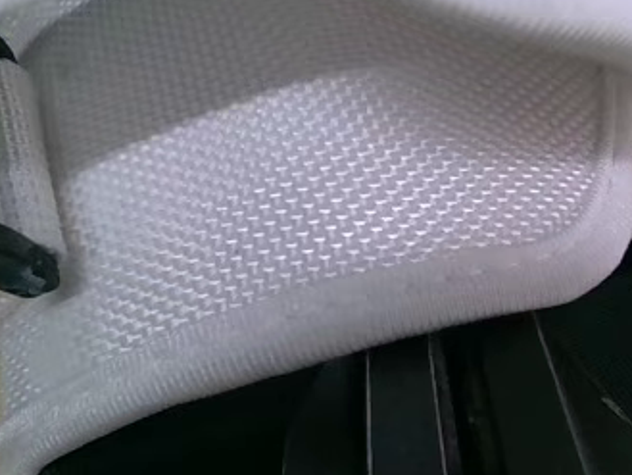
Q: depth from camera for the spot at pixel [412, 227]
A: 7.2cm
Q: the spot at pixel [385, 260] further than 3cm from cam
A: Yes
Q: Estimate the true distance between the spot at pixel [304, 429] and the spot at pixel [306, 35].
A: 4.2cm
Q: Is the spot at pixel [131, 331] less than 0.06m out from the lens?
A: No
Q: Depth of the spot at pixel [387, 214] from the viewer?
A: 7.3cm
